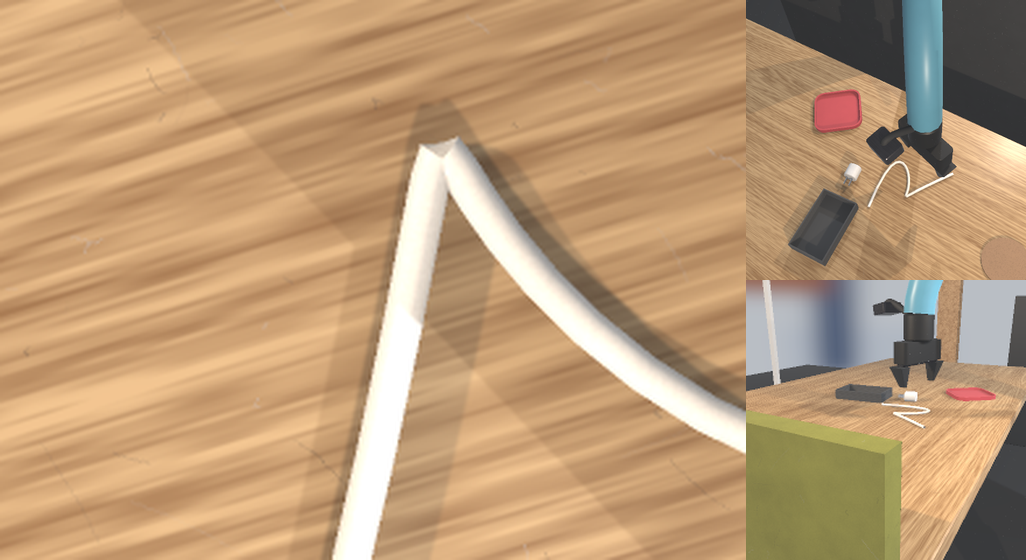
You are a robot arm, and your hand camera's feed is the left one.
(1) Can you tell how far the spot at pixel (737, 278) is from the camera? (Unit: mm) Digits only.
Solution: 231
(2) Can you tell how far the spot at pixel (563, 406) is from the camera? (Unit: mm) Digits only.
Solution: 236
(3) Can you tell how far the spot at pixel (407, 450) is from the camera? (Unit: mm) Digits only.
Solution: 239
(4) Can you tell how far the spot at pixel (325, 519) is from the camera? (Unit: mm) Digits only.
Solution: 242
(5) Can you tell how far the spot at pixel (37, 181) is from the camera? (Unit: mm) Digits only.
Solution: 234
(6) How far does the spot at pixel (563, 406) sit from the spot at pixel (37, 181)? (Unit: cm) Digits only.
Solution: 8.7
